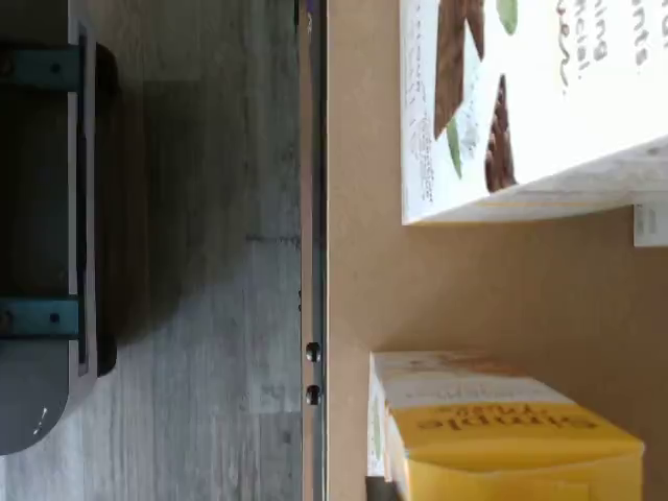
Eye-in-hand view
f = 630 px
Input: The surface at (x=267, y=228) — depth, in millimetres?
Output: 965 mm
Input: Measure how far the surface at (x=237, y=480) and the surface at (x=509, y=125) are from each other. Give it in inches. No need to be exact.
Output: 36 in
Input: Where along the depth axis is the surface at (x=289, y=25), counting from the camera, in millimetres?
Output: 973 mm
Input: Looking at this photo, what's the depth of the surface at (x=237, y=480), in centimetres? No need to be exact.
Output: 95 cm
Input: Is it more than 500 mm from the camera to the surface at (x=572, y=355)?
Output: no
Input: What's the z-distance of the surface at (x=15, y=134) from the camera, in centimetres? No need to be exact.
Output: 62 cm
